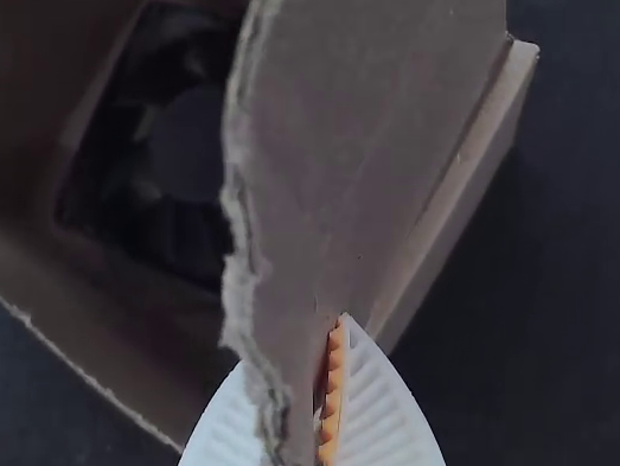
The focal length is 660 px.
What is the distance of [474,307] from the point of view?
219mm

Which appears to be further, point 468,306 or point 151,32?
point 151,32

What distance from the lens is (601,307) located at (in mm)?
208

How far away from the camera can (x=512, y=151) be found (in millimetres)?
224

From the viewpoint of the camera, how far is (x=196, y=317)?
9.29 inches

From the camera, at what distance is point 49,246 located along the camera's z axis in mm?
250

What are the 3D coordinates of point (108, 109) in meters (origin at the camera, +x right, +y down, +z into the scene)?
(-0.083, -0.051, 0.256)

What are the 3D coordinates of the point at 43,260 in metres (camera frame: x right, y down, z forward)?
(-0.103, 0.010, 0.235)

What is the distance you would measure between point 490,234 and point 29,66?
182 millimetres

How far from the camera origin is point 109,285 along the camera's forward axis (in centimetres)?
24.4

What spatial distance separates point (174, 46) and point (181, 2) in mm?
21

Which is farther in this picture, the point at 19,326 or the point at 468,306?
the point at 19,326

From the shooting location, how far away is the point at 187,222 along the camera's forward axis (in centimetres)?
24.2

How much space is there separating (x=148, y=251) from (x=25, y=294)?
0.058 metres

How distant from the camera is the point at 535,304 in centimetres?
21.4

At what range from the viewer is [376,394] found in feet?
0.384

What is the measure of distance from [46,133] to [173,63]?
6.1 centimetres

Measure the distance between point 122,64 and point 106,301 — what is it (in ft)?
0.327

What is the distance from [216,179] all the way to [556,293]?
0.429 feet

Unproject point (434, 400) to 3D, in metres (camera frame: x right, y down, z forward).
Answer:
(0.043, 0.058, 0.216)
